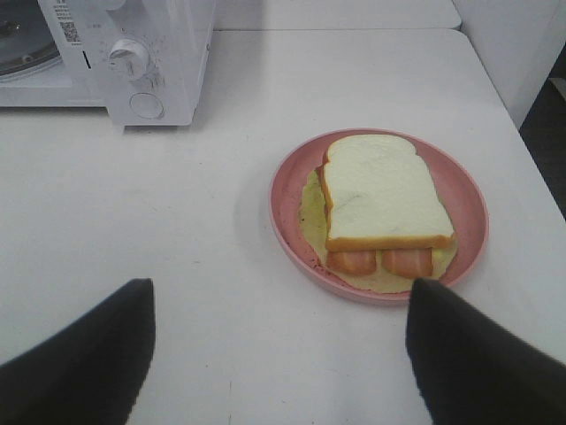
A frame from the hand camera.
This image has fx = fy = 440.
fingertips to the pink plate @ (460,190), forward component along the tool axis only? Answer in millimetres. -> 320 mm.
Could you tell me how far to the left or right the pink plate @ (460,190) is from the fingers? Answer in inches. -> Right 7.4 in.
